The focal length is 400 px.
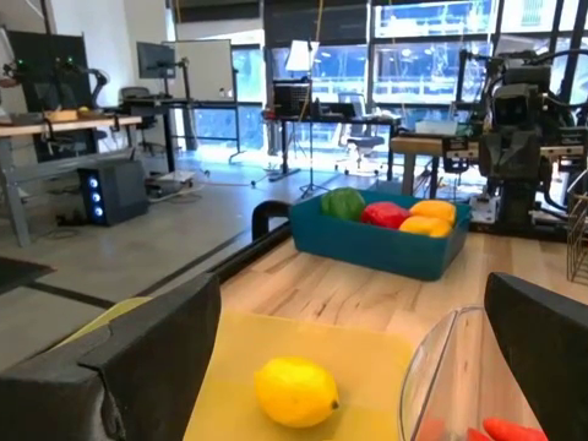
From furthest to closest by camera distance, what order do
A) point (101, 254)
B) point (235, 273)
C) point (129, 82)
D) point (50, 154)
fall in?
point (129, 82), point (50, 154), point (101, 254), point (235, 273)

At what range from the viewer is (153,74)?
13.824 feet

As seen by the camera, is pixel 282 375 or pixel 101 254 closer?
pixel 282 375

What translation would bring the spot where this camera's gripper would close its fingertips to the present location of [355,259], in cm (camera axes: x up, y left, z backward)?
(-3.6, -7.5, -47.0)

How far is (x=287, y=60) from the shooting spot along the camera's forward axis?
4.42 meters

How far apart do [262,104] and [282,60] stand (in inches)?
23.13

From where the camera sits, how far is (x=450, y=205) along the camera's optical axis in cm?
61.8

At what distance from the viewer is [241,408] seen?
323 millimetres

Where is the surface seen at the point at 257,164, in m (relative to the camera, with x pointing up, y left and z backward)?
(0.767, 0.487, -5.521)

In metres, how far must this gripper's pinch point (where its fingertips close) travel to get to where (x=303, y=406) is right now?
0.20

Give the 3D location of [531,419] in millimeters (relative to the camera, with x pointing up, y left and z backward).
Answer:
(-157, -187, -298)

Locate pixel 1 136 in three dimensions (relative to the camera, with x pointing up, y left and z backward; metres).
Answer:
(0.569, 1.976, -2.787)

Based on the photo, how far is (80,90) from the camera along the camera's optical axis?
138.43 inches

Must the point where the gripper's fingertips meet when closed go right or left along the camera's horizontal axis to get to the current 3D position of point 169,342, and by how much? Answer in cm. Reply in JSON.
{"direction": "left", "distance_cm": 4.1}

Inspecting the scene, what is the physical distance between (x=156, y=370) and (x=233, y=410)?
0.912ft

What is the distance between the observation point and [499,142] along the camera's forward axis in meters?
0.52

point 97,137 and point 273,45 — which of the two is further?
point 273,45

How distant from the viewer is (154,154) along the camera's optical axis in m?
5.20

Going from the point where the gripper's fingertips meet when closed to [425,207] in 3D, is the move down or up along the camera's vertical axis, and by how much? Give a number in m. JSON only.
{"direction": "up", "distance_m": 0.040}

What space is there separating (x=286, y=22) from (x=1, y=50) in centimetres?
270.9

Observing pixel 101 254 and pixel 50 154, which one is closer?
pixel 101 254

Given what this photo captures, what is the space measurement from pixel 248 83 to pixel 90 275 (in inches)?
125.75

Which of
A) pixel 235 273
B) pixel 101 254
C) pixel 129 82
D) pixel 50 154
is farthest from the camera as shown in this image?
pixel 129 82

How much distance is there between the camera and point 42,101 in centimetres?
307.1

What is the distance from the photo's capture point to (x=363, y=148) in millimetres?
4883

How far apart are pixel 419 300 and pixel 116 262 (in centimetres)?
256.9

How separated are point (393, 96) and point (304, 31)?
124.8 centimetres
